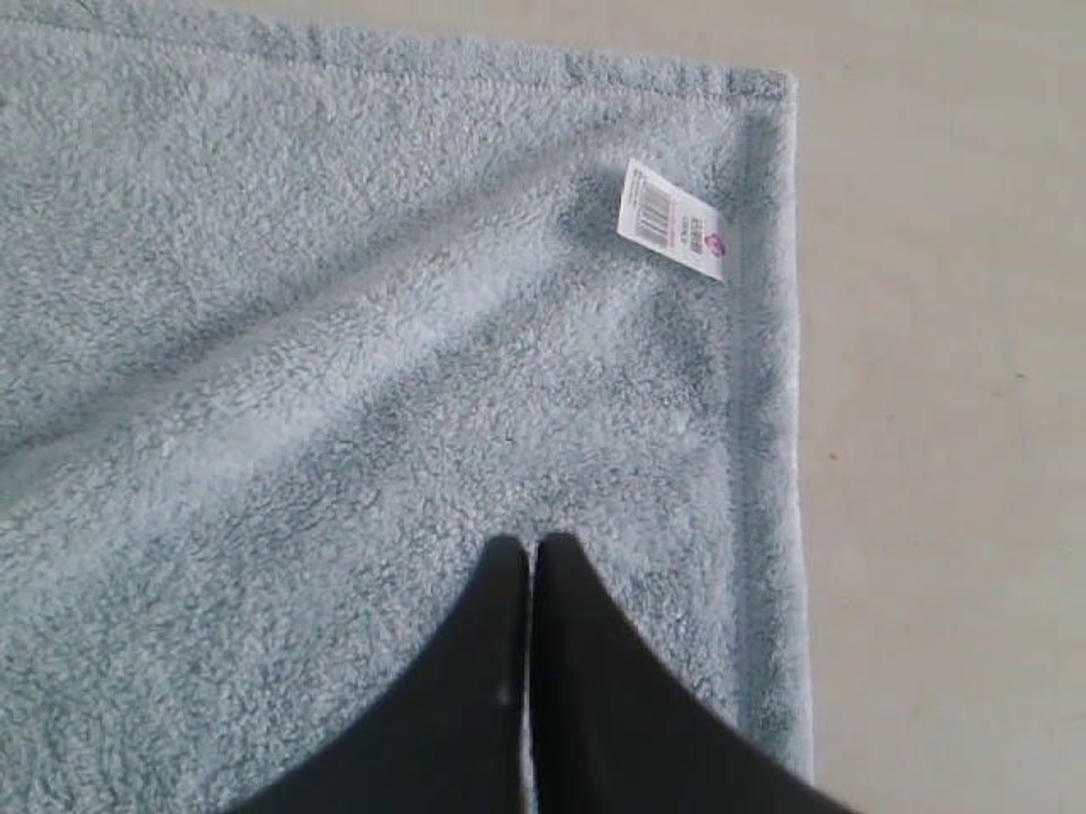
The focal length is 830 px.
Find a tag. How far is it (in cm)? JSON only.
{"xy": [662, 216], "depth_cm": 27.0}
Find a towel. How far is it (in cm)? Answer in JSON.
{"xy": [336, 334], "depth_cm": 24.5}
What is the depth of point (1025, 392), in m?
0.28
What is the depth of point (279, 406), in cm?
23.5
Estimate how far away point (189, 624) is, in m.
0.21
